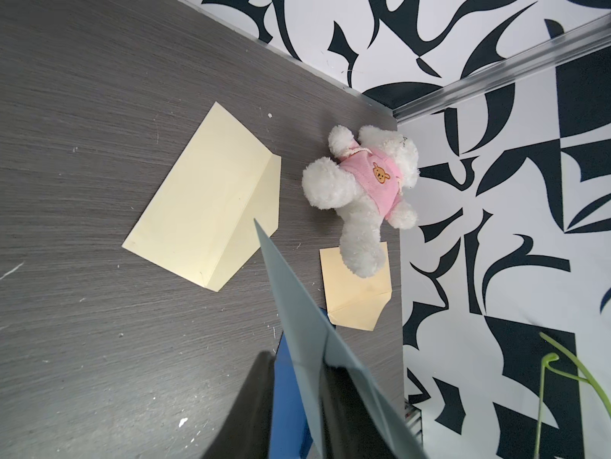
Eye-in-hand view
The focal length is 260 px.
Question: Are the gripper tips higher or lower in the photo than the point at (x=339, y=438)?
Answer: The gripper tips are higher in the photo.

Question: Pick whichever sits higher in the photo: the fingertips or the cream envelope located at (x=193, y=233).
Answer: In the photo, the cream envelope located at (x=193, y=233) appears higher than the fingertips.

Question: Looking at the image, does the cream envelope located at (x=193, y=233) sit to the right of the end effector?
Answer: No

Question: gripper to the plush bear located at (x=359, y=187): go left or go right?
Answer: right

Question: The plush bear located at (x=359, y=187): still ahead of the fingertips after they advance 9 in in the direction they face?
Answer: Yes

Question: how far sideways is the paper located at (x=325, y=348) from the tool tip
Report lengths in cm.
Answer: Roughly 1.1 cm right for the paper located at (x=325, y=348).

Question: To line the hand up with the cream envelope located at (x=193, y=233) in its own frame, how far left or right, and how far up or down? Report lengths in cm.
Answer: To center the cream envelope located at (x=193, y=233) on the tool axis, the gripper moves 13.0 cm left and 7.6 cm down.

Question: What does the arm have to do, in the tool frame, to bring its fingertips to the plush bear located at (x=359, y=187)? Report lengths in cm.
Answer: The fingertips will meet the plush bear located at (x=359, y=187) after a gripper-frame move of 11.3 cm right, 6.2 cm down and 35.2 cm forward.

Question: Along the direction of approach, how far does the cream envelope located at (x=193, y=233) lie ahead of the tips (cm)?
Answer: About 22.9 cm.

